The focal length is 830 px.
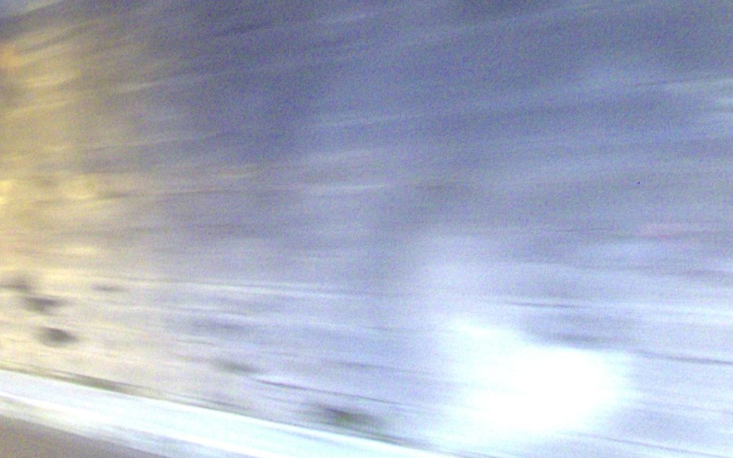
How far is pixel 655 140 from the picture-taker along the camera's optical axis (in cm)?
428

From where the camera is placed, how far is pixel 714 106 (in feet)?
13.5

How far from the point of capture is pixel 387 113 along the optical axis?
5.11 m

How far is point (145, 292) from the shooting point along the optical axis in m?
6.35

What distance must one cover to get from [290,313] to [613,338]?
81.8 inches

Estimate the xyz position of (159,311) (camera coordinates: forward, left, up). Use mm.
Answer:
(6254, 1604, -617)

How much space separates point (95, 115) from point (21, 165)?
115 centimetres

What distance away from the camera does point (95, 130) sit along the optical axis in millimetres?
6755

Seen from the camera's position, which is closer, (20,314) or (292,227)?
(292,227)

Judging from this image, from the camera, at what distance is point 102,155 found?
263 inches

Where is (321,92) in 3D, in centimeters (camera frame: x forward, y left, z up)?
(546, 31, 87)

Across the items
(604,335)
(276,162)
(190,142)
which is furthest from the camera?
(190,142)

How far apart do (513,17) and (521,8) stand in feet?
0.24

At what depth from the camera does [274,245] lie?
18.4ft

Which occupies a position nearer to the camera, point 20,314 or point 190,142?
point 190,142

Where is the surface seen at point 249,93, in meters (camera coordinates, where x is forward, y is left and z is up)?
(5.80, 0.84, 0.93)

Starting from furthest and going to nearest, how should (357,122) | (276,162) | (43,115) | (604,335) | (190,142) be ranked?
(43,115), (190,142), (276,162), (357,122), (604,335)

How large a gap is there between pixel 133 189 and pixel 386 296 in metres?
2.49

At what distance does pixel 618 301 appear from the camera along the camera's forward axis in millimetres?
4380

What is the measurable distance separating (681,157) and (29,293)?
5613mm

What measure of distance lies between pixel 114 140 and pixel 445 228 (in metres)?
3.13

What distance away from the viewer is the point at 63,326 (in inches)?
272
